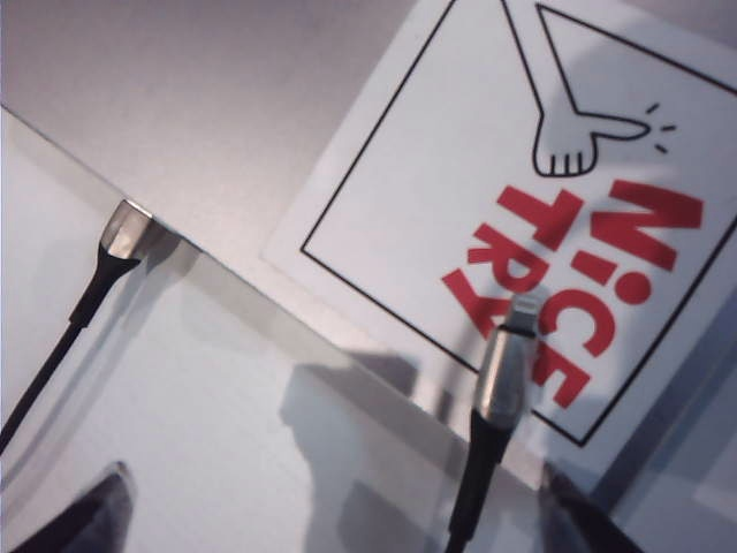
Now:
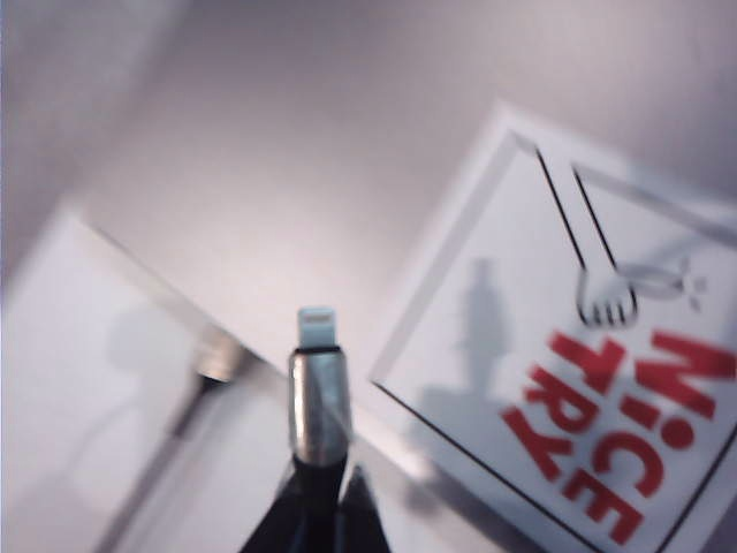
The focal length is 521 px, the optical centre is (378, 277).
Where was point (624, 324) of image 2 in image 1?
[582, 175]
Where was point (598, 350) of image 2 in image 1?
[551, 204]
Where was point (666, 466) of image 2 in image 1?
[618, 322]
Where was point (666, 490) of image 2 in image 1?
[617, 347]
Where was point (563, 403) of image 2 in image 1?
[510, 263]
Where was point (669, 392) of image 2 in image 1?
[627, 244]
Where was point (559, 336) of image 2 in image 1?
[510, 191]
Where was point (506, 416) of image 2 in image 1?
[448, 280]
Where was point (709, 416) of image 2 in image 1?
[670, 267]
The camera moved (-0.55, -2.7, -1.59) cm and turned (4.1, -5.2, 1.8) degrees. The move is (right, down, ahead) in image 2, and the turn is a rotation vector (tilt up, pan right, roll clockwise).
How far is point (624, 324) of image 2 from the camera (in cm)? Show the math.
Match in image 1: (582, 175)
Lens distortion: small
Corrected for the turn = (582, 175) rotated by (-4.1, 5.2, -1.8) degrees = (633, 203)
Disparity in y = 203 − 324 = -121 px
Pixels from centre = 203 − 277 = -74 px
Depth = (focal length × move down − pixels from centre × move ahead) ÷ disparity = (521 × (-2.7) − (-74) × (-1.59)) ÷ (-121) = (-1406.7 − 117.66) ÷ (-121) = -1524.36 ÷ (-121) = 12.6 cm
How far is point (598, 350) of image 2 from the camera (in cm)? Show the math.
Match in image 1: (551, 204)
Lens distortion: small
Corrected for the turn = (551, 204) rotated by (-4.1, 5.2, -1.8) degrees = (602, 234)
Disparity in y = 234 − 350 = -116 px
Pixels from centre = 234 − 277 = -43 px
Depth = (focal length × move down − pixels from centre × move ahead) ÷ disparity = (521 × (-2.7) − (-43) × (-1.59)) ÷ (-116) = (-1406.7 − 68.37) ÷ (-116) = -1475.07 ÷ (-116) = 12.7 cm
